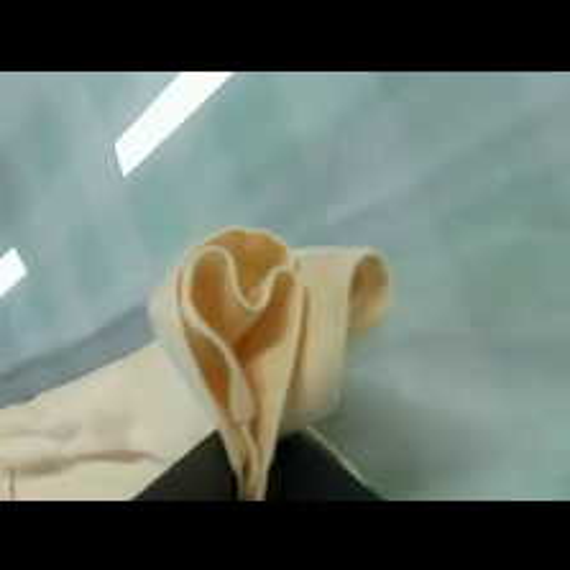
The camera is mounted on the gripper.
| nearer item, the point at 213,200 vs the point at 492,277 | The point at 492,277 |
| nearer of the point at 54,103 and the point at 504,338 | The point at 504,338 |
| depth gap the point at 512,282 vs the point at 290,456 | 24 mm |
